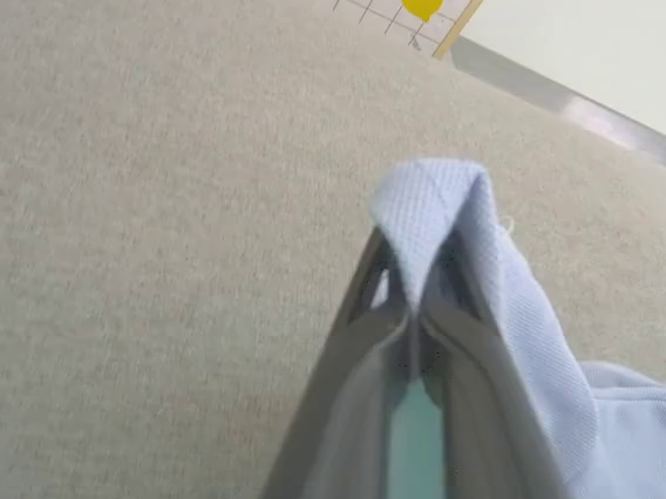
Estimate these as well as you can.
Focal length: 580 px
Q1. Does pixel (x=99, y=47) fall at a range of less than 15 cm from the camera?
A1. nope

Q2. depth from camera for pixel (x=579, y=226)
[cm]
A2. Maybe 40.5 cm.

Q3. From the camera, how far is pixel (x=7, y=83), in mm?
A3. Its depth is about 259 mm.

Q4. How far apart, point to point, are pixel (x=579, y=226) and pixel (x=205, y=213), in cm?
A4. My estimate is 27.6 cm.

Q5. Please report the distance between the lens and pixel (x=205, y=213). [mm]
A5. Its depth is about 266 mm.

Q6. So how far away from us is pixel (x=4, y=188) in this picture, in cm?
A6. Looks like 23.4 cm.

